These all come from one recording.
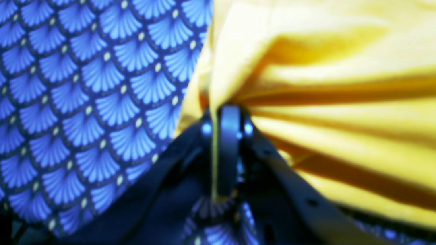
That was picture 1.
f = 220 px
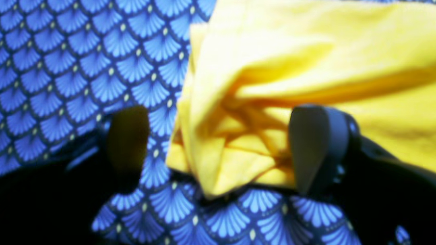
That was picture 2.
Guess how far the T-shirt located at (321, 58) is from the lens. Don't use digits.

five inches

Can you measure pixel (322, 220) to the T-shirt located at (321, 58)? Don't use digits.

four inches

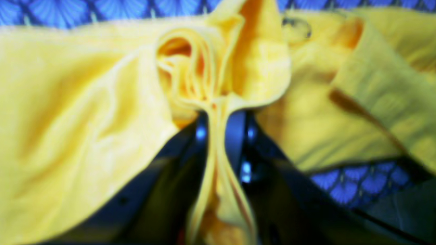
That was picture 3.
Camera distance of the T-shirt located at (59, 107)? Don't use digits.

five inches

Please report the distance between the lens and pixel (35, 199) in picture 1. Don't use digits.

six inches

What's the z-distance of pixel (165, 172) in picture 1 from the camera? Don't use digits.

three inches

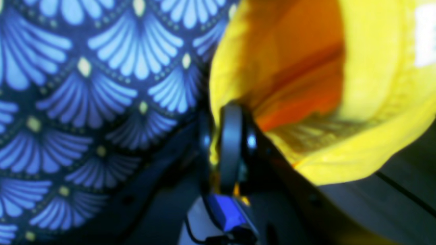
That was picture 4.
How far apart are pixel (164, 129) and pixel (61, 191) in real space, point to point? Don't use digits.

two inches

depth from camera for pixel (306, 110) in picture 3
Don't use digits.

six inches

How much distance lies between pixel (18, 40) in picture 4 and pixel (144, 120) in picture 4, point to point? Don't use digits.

two inches

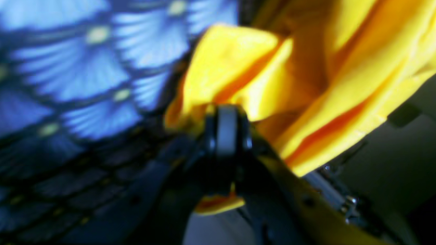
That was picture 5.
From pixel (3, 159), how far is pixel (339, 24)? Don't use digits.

six inches

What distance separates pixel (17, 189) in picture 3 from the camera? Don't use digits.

five inches

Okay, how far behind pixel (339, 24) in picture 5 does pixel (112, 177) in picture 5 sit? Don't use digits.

one inch

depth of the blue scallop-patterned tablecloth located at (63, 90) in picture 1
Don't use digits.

six inches

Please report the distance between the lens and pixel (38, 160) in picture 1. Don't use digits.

six inches

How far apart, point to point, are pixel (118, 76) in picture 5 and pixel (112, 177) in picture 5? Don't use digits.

three inches

